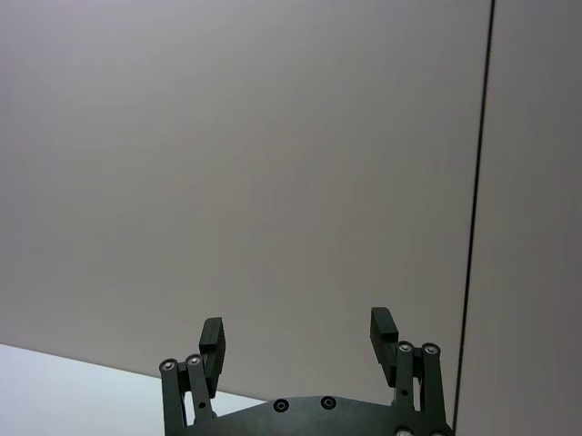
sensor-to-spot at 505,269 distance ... 38.5 centimeters
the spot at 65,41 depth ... 52.7 centimeters
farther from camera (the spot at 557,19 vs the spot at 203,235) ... The spot at 203,235
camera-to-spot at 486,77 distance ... 36.9 centimeters
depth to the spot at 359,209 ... 42.7 centimeters
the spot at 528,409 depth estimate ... 39.6 centimeters
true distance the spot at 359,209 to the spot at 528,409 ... 29.1 centimeters
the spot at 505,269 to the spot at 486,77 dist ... 20.5 centimeters
